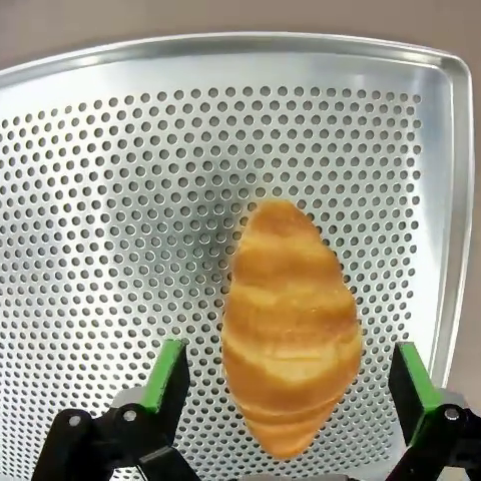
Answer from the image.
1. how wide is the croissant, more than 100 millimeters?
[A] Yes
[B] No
B
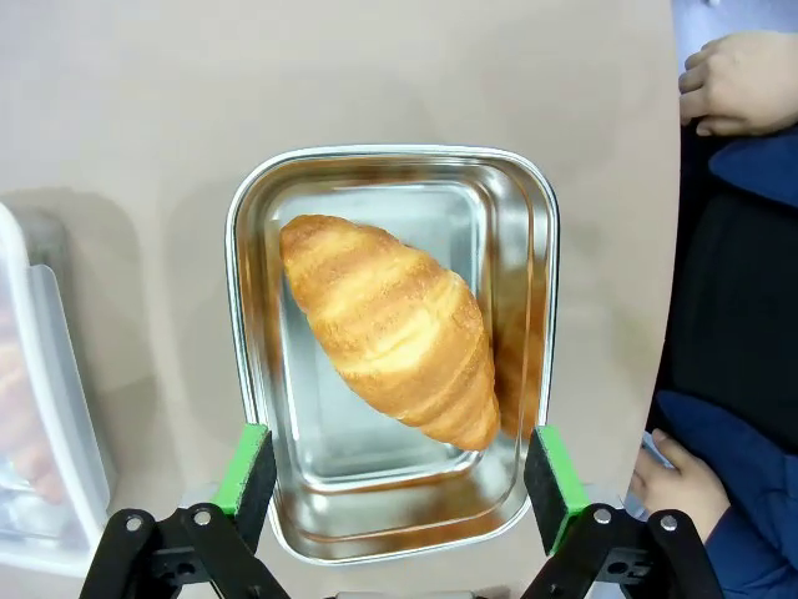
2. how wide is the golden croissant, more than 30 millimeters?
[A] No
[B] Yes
B
